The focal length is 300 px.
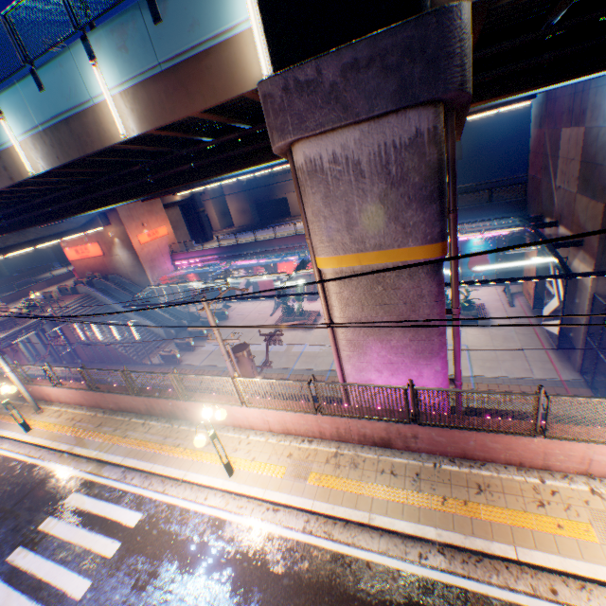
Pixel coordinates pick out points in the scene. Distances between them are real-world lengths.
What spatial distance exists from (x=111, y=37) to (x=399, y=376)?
12.2 metres

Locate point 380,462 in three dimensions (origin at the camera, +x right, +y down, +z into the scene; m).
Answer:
(2.03, 4.20, 7.97)

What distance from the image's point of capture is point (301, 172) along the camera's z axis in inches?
287

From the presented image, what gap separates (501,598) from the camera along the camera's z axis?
536cm

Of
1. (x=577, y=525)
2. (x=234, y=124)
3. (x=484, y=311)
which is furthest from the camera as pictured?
(x=484, y=311)

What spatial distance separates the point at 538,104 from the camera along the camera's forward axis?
19.8m

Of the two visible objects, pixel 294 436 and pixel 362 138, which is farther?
pixel 294 436

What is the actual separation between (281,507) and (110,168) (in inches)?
584

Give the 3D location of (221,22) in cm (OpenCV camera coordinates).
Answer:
(-189, -648, 699)

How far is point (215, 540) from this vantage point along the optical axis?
7371 mm

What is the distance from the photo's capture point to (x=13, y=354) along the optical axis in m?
20.3

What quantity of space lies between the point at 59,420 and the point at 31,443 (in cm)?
111

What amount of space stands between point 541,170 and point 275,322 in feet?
78.5

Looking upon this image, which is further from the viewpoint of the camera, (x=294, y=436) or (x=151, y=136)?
(x=151, y=136)

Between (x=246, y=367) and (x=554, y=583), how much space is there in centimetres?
1039

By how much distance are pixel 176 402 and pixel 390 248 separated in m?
8.97

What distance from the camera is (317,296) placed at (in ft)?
110

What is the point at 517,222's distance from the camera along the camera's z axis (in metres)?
20.0

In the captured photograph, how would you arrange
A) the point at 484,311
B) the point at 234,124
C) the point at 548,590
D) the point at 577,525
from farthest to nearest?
the point at 484,311, the point at 234,124, the point at 577,525, the point at 548,590

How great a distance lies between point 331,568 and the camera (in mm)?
6324

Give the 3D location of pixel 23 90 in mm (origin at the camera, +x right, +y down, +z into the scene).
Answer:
(-8967, -6813, 9711)

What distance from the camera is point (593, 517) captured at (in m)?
5.92

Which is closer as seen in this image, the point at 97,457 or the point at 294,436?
the point at 294,436
